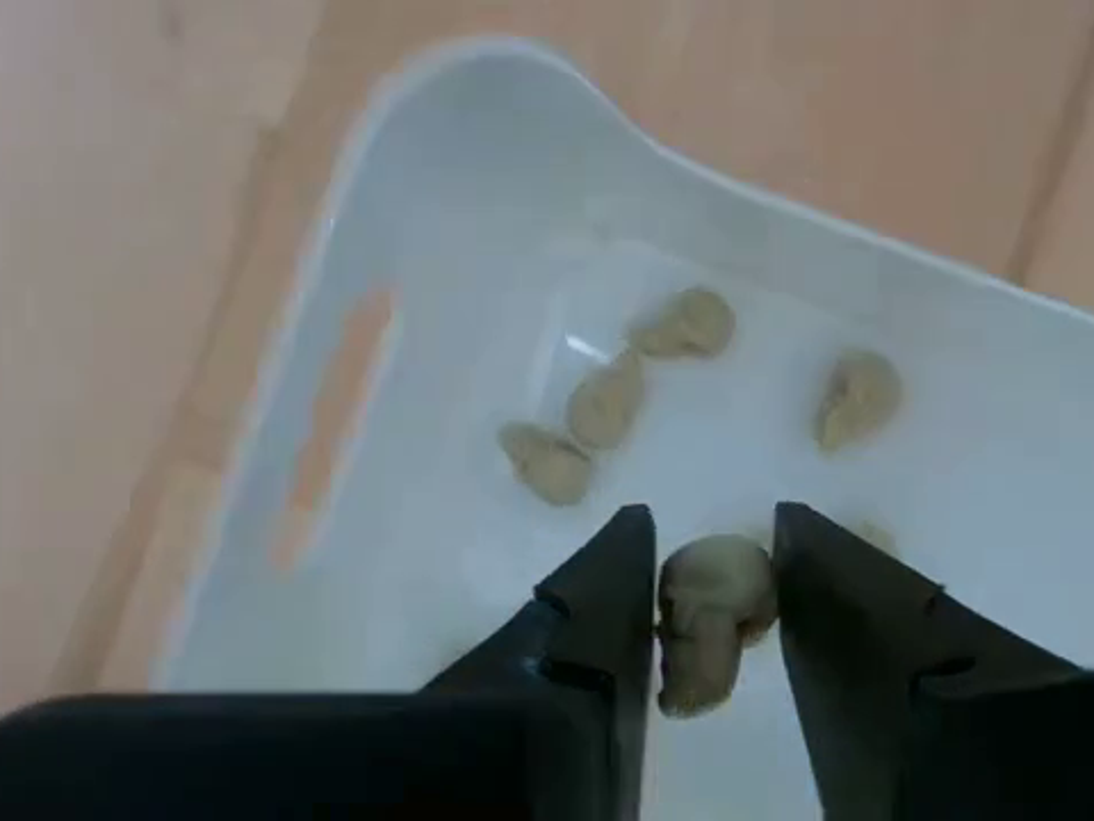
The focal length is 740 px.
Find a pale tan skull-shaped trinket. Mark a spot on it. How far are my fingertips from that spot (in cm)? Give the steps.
Where the fingertips would meet: at (696, 546), depth ~ 11.0 cm
Pale tan skull-shaped trinket: at (709, 621), depth ~ 9.0 cm
Ahead = object depth - fingertip depth = 9.0 - 11.0 = -2.0 cm
Right of the fingertips ~ 0.0 cm
Down from the fingertips ~ 0.6 cm
Straight-line distance = sqrt(ahead**2 + right**2 + down**2) = sqrt((-2.0)**2 + 0.0**2 + 0.6**2) = 2.1 cm
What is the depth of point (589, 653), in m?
0.063
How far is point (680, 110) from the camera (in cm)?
18.6
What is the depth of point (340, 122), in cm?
19.2
